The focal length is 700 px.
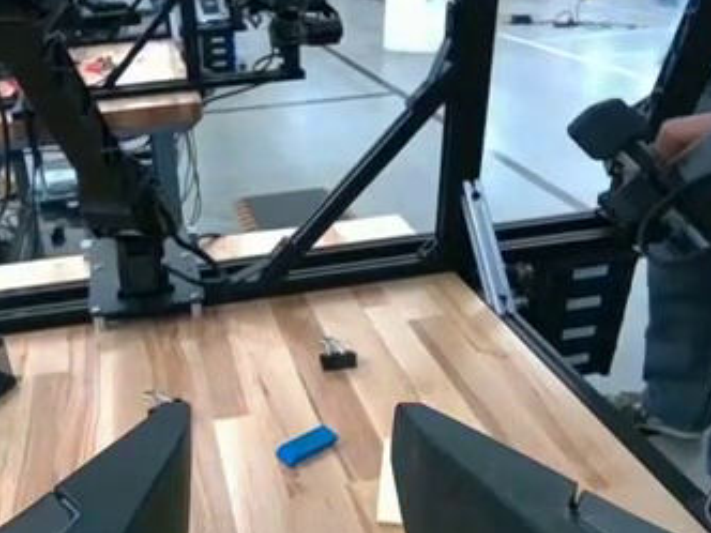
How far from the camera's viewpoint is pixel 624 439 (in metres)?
0.59

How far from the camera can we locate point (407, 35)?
17.805 feet

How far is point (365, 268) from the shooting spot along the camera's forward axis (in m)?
0.82

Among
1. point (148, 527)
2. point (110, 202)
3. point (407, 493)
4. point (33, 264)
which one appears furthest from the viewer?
point (33, 264)

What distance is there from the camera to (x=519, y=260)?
0.88 meters

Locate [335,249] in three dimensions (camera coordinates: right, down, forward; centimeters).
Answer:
(-2.8, -2.0, 86.0)

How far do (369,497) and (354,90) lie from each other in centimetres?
453.8

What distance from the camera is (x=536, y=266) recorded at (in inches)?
34.84

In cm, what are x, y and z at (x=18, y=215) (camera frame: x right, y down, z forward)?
(-120.6, -19.0, 234.7)

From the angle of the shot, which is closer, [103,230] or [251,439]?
[251,439]

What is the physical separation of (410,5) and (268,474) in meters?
5.25

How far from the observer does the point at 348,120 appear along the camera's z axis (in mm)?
4280

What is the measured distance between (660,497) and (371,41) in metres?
5.60

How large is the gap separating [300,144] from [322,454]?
133.99 inches

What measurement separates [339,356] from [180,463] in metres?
0.59

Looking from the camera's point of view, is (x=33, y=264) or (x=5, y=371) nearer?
(x=5, y=371)

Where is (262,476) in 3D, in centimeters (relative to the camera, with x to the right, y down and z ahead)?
(-7.4, 16.6, 53.5)

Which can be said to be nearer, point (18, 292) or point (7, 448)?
point (7, 448)

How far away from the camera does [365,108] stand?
4.52 meters

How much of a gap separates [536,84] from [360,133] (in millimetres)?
1381

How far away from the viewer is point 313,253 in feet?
2.78

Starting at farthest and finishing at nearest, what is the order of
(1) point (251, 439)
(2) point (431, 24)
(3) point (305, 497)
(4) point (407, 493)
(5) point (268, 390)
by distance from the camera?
(2) point (431, 24) > (5) point (268, 390) > (1) point (251, 439) > (3) point (305, 497) > (4) point (407, 493)

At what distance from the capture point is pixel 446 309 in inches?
30.66
